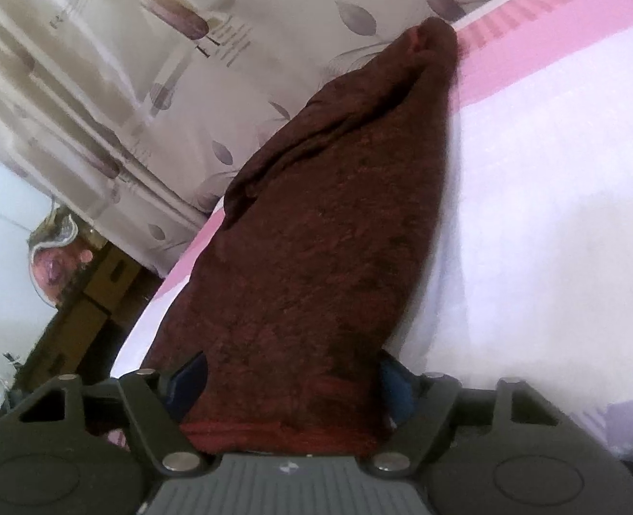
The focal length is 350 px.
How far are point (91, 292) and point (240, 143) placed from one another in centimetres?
80.2

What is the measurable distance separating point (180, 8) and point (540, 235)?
73.9 cm

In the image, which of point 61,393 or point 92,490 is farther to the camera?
point 61,393

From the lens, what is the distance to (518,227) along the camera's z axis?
15.0 centimetres

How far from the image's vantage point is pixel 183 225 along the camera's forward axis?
3.590 feet

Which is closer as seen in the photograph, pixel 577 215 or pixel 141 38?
pixel 577 215

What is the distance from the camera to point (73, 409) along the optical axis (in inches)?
2.35

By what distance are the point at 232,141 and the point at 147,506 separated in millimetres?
908

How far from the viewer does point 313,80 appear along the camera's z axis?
26.43 inches

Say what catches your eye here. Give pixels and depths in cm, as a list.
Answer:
- curtain (124,71): 74.8 cm

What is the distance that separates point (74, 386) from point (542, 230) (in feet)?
0.593

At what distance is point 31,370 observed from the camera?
91.9 cm

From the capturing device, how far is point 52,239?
3.720 feet

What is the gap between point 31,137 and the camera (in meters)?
1.010

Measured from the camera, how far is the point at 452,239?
0.598 ft

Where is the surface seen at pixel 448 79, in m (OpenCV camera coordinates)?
(0.133, -0.175, 0.306)

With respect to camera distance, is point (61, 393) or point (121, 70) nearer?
point (61, 393)

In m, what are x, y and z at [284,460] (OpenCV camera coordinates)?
(-0.005, 0.034, 0.053)
